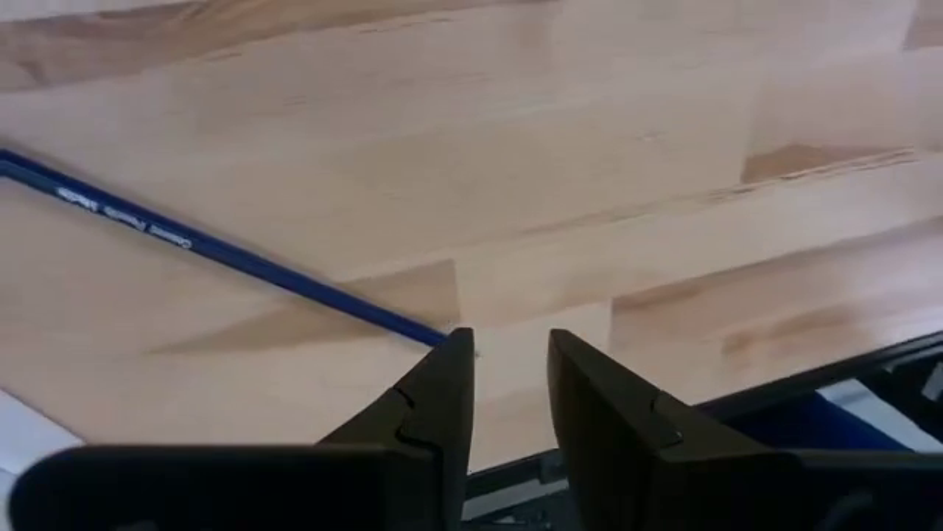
how much do i slide the jaws over and up or down so they're lined up on the blue pencil @ 24,170
A rough figure will do.
Slide 13 cm to the left and 4 cm up.
How far away does the blue pencil @ 24,170 sit from the point where this was shot? A rough figure will do.
Somewhere near 13 cm.
